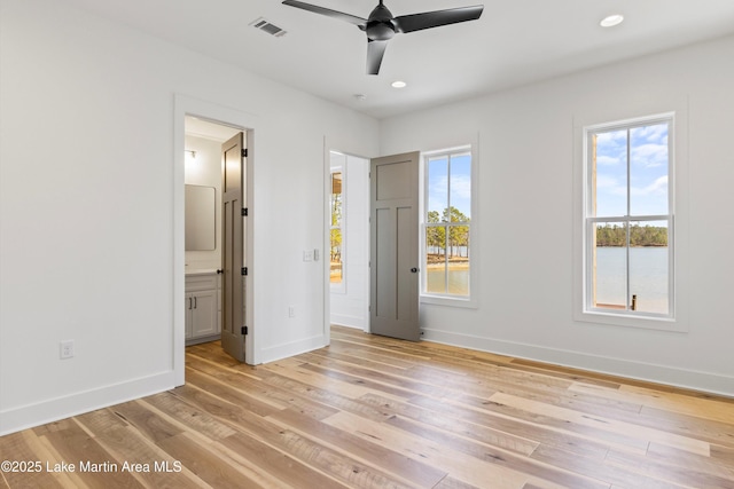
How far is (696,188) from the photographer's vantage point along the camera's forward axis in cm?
354

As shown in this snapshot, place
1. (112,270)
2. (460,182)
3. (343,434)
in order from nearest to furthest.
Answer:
(343,434) < (112,270) < (460,182)

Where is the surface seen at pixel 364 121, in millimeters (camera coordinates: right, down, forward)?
(-38, -1625, 5504)

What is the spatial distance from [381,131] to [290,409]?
3943mm

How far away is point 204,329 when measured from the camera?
5.17m

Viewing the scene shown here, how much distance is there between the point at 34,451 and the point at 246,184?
265 centimetres

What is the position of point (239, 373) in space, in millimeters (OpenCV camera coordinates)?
(-1206, 1223, 3922)

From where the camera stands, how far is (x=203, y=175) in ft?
18.8

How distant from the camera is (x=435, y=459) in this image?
7.78 ft

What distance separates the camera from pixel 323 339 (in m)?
4.93

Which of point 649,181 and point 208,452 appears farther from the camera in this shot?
point 649,181

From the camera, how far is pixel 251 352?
418cm

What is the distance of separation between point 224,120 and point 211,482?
119 inches

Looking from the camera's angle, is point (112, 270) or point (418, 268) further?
point (418, 268)

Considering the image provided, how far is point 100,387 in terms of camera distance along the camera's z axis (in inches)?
122

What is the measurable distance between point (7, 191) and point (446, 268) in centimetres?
423

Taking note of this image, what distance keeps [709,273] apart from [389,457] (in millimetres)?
3110

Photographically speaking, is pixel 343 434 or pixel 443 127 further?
pixel 443 127

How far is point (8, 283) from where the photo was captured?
8.87ft

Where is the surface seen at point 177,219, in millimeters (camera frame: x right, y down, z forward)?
(-1627, -216, 3562)

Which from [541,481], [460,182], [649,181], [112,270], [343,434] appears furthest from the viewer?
[460,182]

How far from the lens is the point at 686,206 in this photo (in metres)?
3.58

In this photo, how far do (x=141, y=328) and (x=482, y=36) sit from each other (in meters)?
3.64
